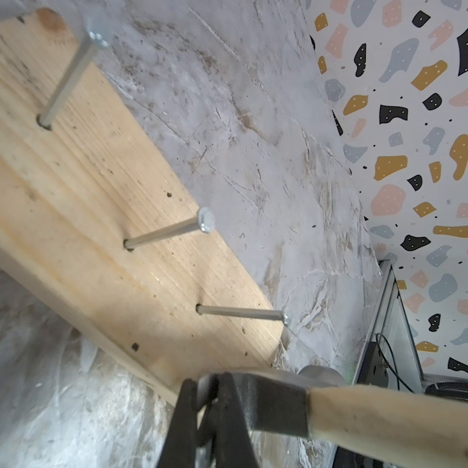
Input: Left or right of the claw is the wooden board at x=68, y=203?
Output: Left, I think.
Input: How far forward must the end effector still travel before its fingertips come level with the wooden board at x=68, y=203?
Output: Still 0.030 m.
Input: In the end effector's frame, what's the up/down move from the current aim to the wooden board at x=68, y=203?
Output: Shift 0.057 m up to line up.
